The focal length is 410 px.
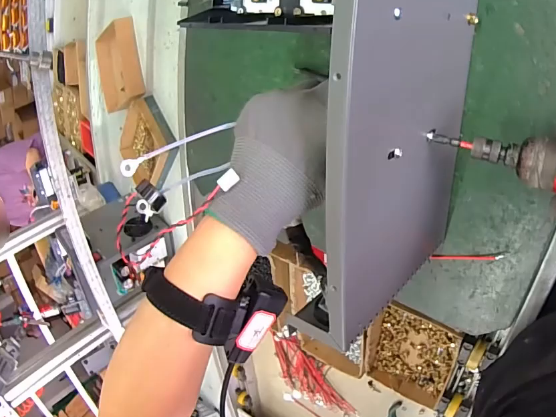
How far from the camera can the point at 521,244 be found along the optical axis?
0.369 metres

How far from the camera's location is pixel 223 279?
0.925 feet

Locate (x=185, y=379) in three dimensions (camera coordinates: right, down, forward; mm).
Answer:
(-75, 119, 277)

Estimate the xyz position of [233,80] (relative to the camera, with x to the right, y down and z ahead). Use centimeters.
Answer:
(-7.5, -18.7, 60.0)

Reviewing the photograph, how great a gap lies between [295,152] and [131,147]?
2.370 ft

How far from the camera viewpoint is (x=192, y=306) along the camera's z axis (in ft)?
0.895

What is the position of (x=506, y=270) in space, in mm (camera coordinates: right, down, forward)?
(244, 71, 394)

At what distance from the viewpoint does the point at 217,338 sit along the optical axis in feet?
0.916

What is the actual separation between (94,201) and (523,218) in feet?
3.444

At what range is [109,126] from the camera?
1.045 metres

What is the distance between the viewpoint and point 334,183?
0.811ft

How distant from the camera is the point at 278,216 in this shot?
11.06 inches

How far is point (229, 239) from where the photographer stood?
0.279 meters

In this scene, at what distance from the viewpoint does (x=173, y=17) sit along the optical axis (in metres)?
0.665
